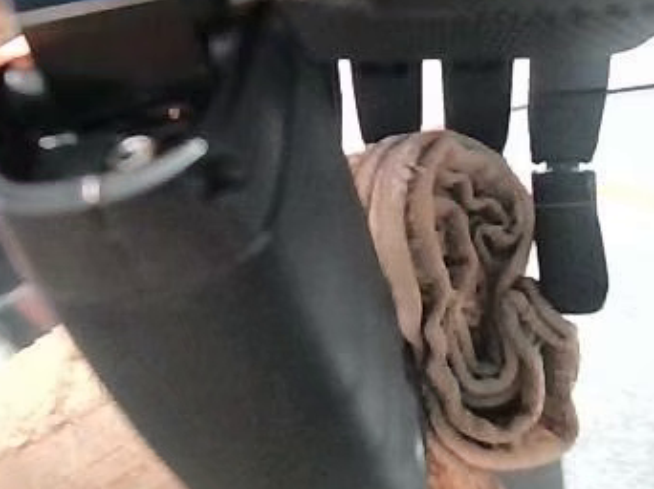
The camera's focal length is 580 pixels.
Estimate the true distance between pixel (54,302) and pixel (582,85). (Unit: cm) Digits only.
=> 9.6
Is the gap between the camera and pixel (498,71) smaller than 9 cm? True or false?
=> false
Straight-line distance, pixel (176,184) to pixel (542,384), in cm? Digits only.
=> 7.2
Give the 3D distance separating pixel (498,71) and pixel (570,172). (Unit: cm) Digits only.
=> 2.6
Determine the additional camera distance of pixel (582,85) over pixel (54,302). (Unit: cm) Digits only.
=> 4.1
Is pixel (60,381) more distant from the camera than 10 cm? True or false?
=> true
